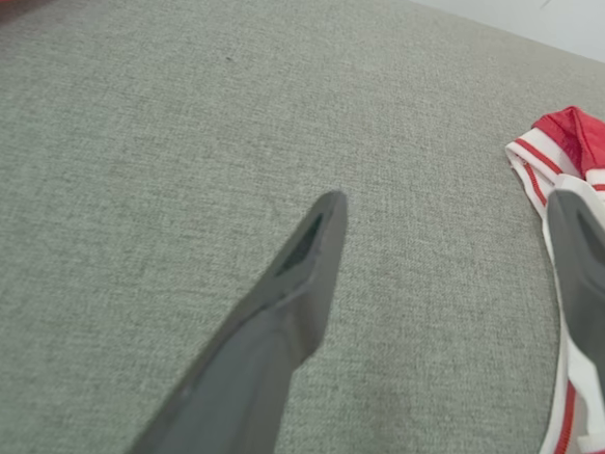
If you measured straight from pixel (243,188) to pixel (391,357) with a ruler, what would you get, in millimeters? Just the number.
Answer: 80
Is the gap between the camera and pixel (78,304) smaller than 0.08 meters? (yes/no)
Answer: No
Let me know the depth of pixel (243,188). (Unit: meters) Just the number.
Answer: 0.191
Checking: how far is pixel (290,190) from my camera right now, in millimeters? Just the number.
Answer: 194
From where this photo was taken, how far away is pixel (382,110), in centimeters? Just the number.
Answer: 23.7
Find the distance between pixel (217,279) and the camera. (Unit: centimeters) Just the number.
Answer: 16.7
